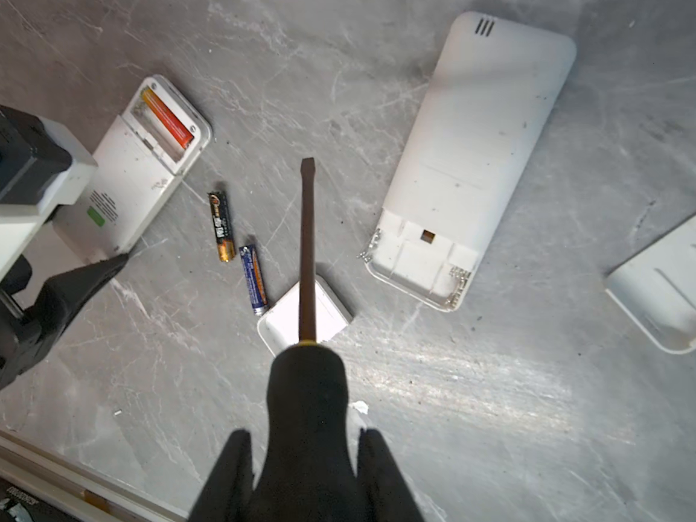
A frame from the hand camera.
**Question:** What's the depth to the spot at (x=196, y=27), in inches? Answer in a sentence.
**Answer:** From the lens, the spot at (x=196, y=27) is about 9.5 inches away.

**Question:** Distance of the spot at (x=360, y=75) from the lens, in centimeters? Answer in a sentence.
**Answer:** In camera coordinates, the spot at (x=360, y=75) has a depth of 21.6 centimeters.

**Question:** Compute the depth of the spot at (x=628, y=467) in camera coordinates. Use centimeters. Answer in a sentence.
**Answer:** The spot at (x=628, y=467) lies at roughly 21.8 centimeters from the camera.

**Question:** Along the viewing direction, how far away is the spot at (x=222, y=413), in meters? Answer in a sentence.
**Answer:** The spot at (x=222, y=413) is at a depth of 0.296 meters.

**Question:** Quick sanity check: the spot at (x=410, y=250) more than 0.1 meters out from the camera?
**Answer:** yes

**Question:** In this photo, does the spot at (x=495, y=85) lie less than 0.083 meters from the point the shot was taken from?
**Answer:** no

